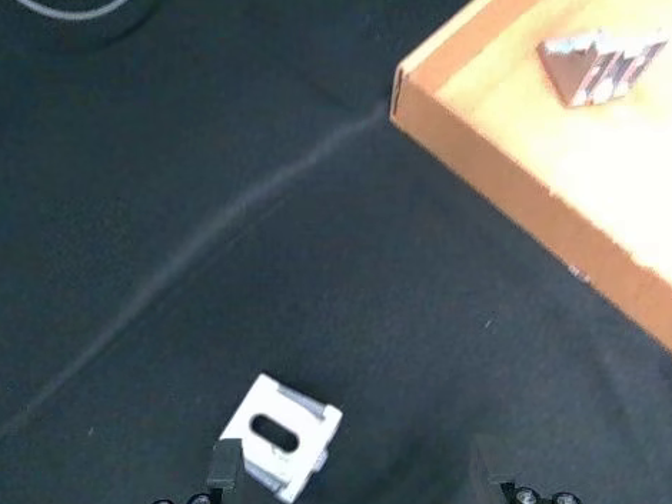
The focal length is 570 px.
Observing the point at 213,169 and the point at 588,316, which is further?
the point at 213,169

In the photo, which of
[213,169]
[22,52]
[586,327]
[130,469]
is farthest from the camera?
[22,52]

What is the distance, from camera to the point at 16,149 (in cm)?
27.5

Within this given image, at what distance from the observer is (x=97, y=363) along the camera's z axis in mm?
239

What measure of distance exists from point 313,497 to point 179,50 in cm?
23.3

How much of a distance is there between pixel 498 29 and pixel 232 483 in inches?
10.38

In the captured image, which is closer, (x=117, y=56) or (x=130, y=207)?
(x=130, y=207)

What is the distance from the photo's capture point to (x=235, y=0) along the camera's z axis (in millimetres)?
314

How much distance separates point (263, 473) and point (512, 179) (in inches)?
6.28

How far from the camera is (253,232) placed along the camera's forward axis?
0.864ft

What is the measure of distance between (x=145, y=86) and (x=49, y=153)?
59mm

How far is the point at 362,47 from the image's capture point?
0.305m

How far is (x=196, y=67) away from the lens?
29.6cm

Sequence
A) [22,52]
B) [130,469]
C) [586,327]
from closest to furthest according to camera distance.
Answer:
[130,469]
[586,327]
[22,52]

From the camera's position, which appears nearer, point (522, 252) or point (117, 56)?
point (522, 252)

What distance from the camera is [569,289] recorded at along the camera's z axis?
258 mm

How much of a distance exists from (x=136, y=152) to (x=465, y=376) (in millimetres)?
189

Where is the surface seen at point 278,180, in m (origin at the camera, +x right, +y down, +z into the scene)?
(-0.028, -0.035, 0.273)

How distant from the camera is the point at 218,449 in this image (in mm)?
150

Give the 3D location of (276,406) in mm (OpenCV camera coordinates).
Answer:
(-24, 63, 226)

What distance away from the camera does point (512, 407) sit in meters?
0.238

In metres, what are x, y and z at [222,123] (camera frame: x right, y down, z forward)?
(-0.058, -0.065, 0.284)
